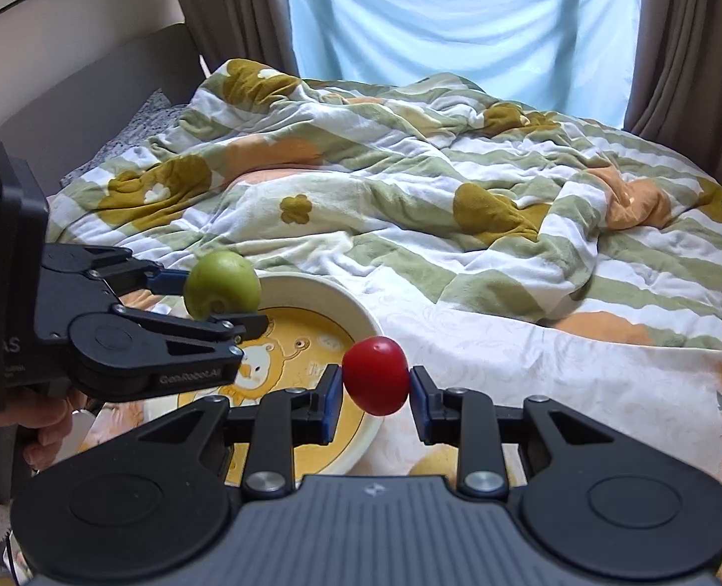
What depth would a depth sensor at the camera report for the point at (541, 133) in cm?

79.5cm.

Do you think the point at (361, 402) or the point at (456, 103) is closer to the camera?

The point at (361, 402).

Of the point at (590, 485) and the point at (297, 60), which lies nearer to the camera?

The point at (590, 485).

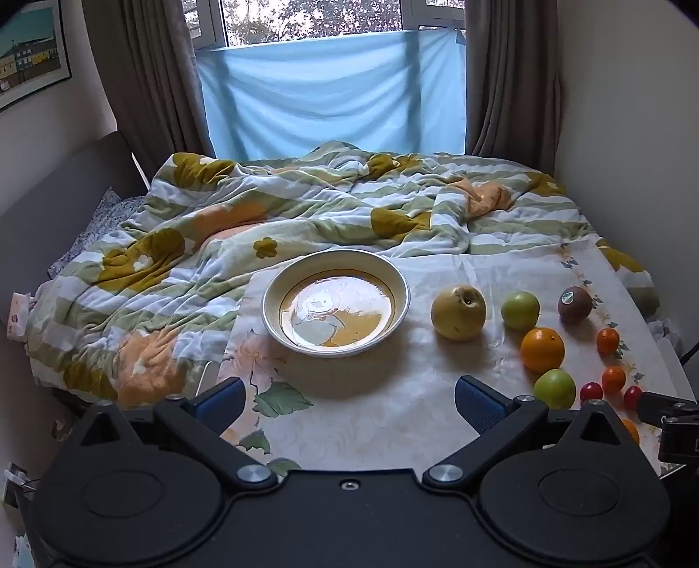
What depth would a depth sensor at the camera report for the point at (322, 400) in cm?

35.5cm.

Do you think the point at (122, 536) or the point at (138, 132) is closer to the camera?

The point at (122, 536).

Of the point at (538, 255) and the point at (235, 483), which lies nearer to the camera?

The point at (235, 483).

